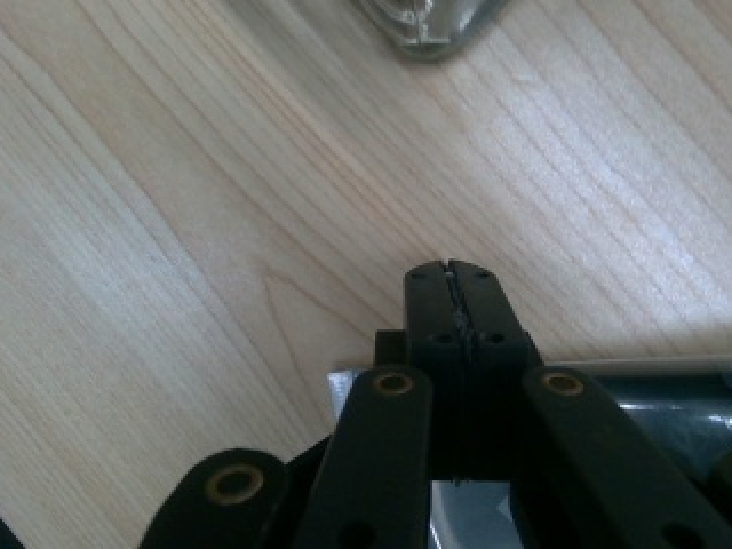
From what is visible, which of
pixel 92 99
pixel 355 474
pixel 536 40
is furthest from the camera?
pixel 92 99

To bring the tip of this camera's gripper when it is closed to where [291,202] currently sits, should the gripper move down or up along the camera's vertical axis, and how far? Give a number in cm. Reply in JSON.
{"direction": "up", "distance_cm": 2.3}

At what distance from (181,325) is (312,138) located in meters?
0.06

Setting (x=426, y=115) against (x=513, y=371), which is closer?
(x=513, y=371)

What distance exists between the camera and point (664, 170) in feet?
0.34

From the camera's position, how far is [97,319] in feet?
0.43

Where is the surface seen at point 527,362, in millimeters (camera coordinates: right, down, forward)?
(25, 13, 74)

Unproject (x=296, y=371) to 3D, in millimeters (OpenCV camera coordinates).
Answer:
(-17, 23, 122)

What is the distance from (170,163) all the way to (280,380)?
0.06 m

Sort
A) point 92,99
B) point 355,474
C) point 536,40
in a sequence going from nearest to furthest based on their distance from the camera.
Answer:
point 355,474 < point 536,40 < point 92,99

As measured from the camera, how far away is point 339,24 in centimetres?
11.4

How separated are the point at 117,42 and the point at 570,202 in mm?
114

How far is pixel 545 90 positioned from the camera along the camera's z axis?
10.7 centimetres

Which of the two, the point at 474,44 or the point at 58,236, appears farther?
the point at 58,236

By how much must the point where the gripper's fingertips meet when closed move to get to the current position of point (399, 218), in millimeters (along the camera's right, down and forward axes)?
(-10, -19, 3)

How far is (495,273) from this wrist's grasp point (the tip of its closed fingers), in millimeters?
14

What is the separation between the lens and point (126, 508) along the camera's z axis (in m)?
0.13

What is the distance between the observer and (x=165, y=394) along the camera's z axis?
0.13 m

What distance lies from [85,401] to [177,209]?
56mm

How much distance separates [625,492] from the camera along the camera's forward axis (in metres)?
0.05

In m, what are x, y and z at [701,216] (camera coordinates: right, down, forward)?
(0.073, -0.013, 0.102)

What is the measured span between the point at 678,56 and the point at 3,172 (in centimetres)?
16.3

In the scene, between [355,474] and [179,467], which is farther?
[179,467]

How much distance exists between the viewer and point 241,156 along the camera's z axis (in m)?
0.12

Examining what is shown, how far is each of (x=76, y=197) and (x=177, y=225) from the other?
0.03m

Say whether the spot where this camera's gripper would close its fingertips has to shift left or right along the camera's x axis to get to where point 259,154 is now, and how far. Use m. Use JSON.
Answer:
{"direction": "left", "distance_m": 0.042}

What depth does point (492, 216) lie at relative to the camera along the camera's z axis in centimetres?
11.1
